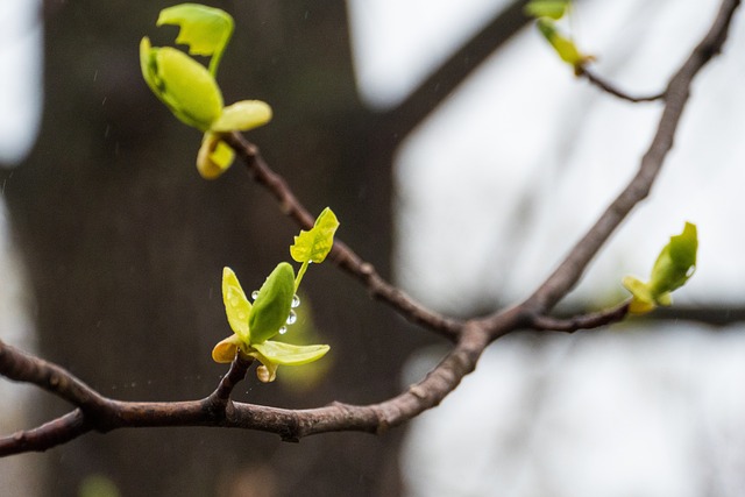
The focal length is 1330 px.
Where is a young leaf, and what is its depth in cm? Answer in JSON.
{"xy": [182, 85], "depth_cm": 28.9}
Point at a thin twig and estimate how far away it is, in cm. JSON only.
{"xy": [340, 247], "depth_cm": 36.3}
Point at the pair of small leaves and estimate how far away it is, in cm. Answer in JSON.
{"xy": [275, 305], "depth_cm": 25.0}
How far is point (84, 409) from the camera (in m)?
0.238
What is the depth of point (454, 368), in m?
0.312
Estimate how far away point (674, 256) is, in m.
0.311
